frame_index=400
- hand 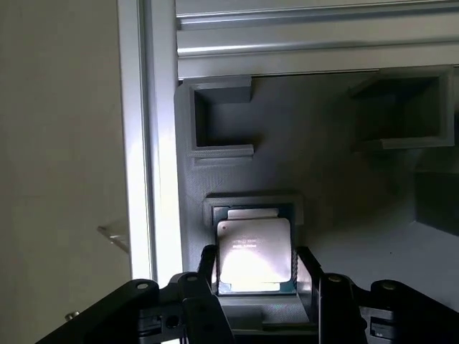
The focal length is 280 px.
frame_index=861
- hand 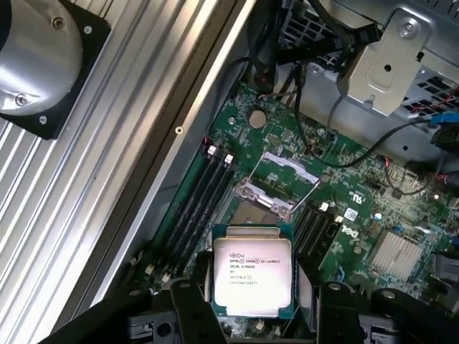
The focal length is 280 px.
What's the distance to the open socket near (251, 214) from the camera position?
12.4 in

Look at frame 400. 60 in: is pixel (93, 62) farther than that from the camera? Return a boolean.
false

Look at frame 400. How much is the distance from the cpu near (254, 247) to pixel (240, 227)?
0.5 in

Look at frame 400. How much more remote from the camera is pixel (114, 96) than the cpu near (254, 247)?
33.4 in

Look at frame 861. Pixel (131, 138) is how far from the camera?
13.6 in

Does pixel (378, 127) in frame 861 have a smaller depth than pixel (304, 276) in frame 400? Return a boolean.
false

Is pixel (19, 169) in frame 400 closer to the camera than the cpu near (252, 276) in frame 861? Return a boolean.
false

